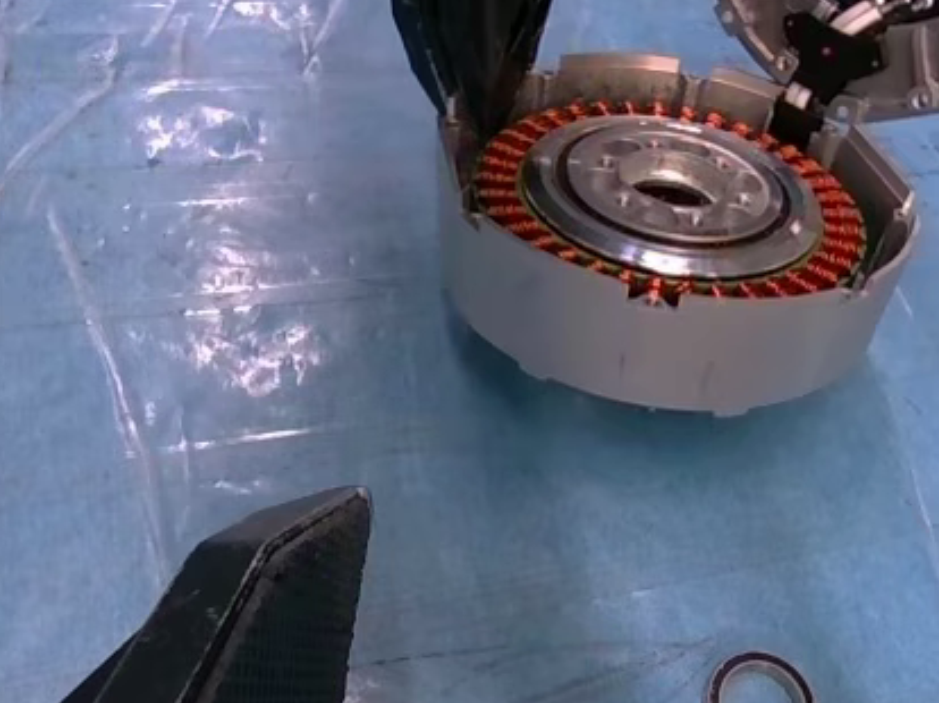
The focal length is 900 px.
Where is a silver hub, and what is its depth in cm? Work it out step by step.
Pixel: (663, 196)
Edge pixels: (525, 161), (820, 235)
Apparent size = √((820 − 525)² + (235 − 161)²) = 304 px
Real size ≈ 5.7 cm
Depth = focal length × real size / apparent size = 900 × 5.7 / 304 = 16.9 cm
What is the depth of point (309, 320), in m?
0.187
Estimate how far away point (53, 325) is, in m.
0.176
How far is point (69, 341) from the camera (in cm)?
17.4
